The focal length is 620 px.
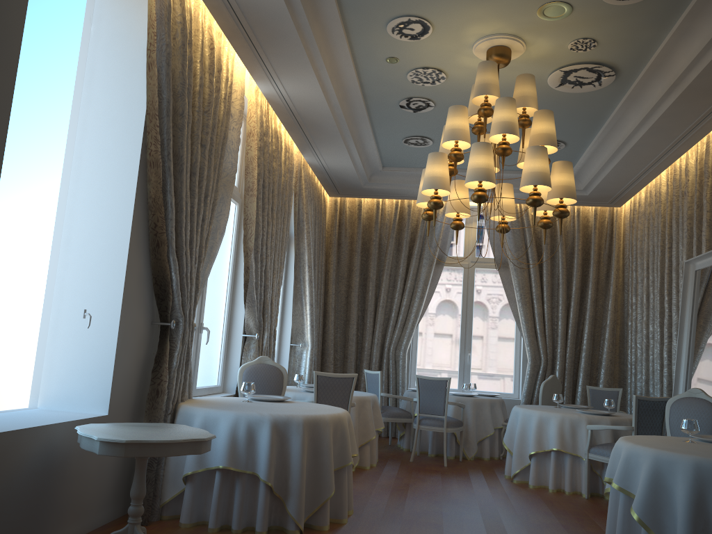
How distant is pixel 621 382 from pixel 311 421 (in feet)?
23.7

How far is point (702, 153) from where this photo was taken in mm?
7484

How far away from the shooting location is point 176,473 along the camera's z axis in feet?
15.1

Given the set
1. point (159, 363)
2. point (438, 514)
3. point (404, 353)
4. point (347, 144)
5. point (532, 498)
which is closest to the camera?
point (159, 363)

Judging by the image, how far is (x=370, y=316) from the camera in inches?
414

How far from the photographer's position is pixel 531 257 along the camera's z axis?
10.3 meters

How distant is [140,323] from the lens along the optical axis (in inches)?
185

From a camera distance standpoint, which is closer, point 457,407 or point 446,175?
point 446,175

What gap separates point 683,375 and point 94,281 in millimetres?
6055

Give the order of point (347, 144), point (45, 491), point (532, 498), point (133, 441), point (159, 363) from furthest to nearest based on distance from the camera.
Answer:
point (347, 144)
point (532, 498)
point (159, 363)
point (45, 491)
point (133, 441)

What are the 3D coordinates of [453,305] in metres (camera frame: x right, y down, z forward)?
(2.73, 1.08, 17.24)

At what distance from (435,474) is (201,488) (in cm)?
344

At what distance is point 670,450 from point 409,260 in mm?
7037

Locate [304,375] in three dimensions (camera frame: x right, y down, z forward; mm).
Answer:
(-795, 1671, 9469)

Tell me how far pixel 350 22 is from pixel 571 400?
702cm

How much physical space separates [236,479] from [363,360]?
6.02 meters

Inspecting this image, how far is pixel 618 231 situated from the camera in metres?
10.3

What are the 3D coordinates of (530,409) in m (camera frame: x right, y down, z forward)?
(2.00, 1.64, 7.06)

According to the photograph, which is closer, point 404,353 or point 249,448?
point 249,448

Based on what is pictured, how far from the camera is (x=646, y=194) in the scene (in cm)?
932

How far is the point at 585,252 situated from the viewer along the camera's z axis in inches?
412

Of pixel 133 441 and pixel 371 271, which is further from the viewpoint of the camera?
pixel 371 271

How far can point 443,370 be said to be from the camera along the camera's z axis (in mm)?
16999
